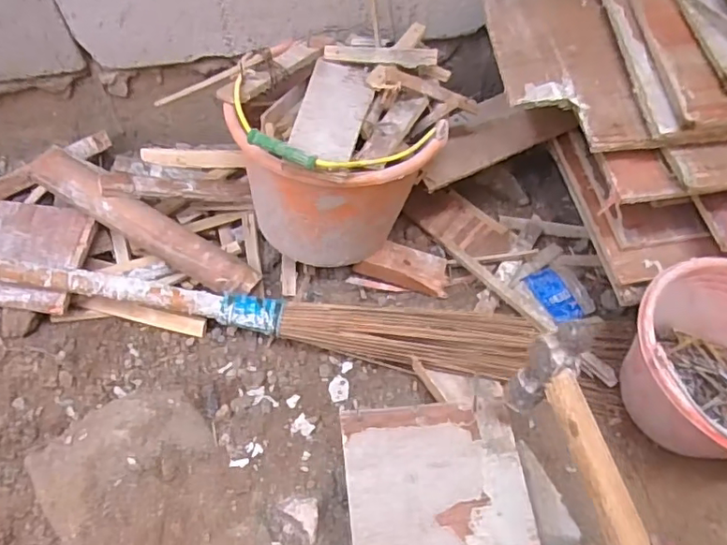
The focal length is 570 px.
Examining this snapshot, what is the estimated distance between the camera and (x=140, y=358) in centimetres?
82.1

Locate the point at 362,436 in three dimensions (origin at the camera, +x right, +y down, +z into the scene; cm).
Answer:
(-0.2, 18.3, 63.4)

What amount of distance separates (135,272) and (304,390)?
31.7 cm

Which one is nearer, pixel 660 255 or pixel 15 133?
pixel 660 255

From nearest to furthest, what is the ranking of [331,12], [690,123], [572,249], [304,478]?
[690,123], [304,478], [331,12], [572,249]

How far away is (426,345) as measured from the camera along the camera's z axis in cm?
79.6

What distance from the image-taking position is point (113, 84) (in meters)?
0.90

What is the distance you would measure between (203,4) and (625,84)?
1.945 ft

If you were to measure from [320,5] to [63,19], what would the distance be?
1.193ft

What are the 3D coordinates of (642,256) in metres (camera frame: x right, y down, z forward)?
(0.378, -0.022, 0.773)

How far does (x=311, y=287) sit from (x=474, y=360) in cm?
27.8

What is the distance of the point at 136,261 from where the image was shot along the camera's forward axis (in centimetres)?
88.7

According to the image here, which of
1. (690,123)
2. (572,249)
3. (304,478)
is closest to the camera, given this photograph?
(690,123)

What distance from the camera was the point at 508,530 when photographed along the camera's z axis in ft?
1.92

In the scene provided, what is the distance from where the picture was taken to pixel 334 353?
2.772ft

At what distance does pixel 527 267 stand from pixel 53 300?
715mm

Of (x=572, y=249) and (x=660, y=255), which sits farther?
(x=572, y=249)

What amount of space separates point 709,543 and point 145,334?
80.7 centimetres

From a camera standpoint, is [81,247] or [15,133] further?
[15,133]

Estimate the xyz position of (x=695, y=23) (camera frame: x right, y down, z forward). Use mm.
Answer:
(409, -306, 702)

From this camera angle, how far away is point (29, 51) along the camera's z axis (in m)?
0.84

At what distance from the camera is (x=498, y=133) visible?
87.9 cm

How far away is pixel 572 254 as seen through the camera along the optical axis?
946 millimetres
